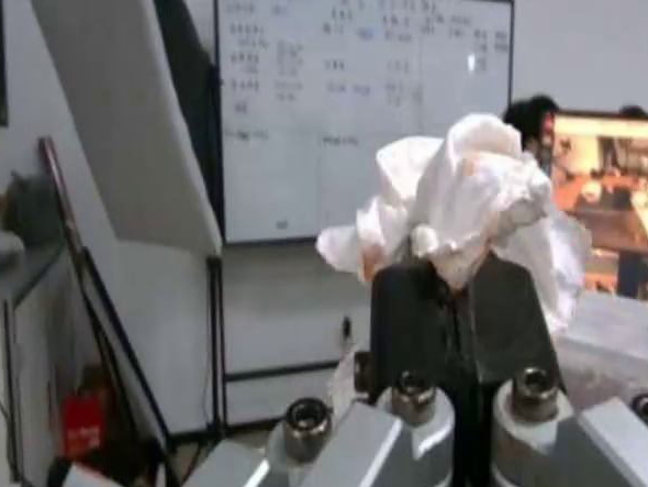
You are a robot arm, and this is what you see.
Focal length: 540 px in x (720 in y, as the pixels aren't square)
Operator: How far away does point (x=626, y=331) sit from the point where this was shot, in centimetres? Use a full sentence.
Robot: The z-distance from the camera to point (x=626, y=331) is 23.7 cm.
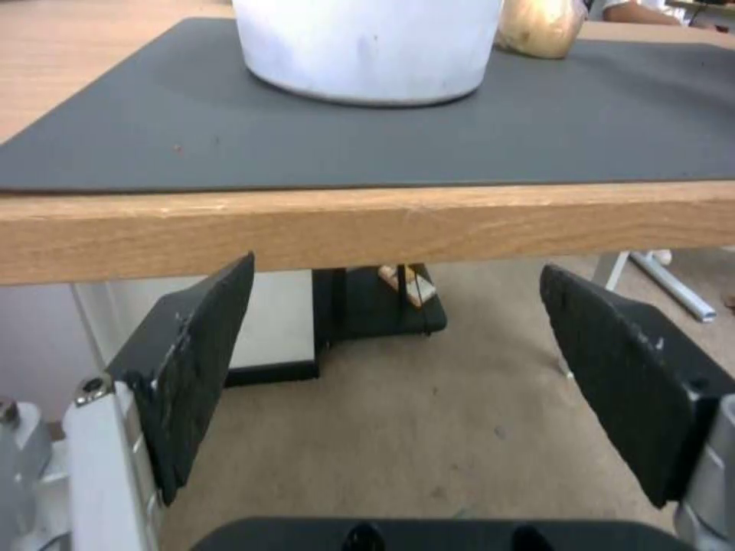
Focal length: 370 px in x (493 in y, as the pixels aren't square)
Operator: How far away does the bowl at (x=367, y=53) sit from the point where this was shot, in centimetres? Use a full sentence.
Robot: The z-distance from the camera to the bowl at (x=367, y=53) is 24.0 cm.
